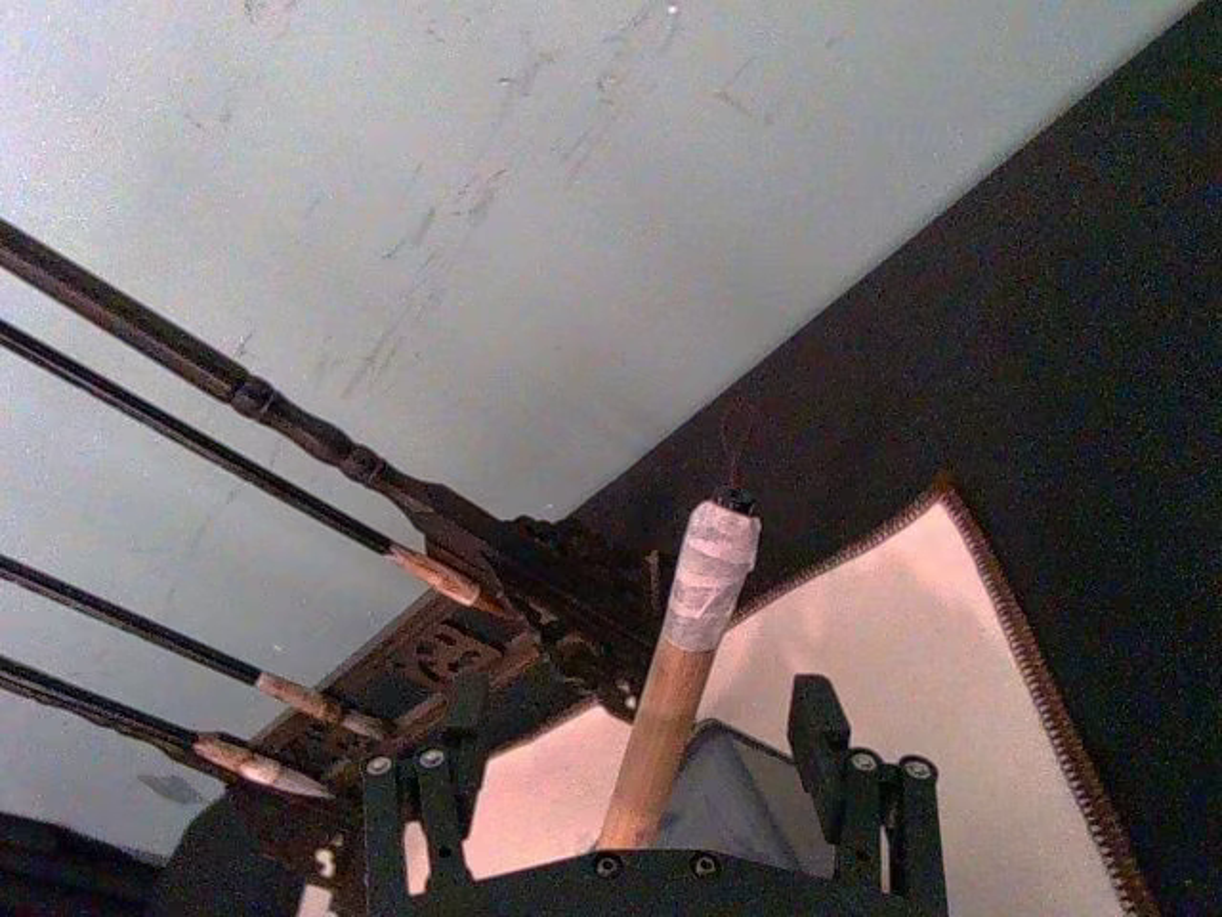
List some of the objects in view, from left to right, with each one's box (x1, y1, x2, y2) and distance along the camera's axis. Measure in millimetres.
- white cloth mat: [466, 504, 1125, 917]; 246 mm
- gray plastic object: [655, 720, 834, 877]; 207 mm

